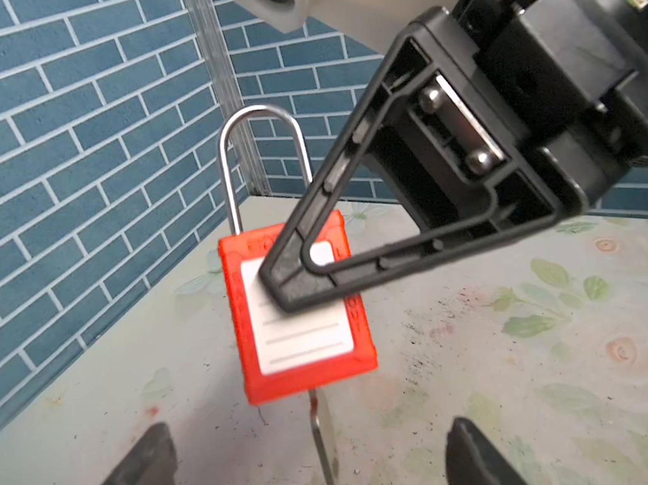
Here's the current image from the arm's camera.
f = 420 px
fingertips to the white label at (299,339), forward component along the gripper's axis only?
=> 29 mm
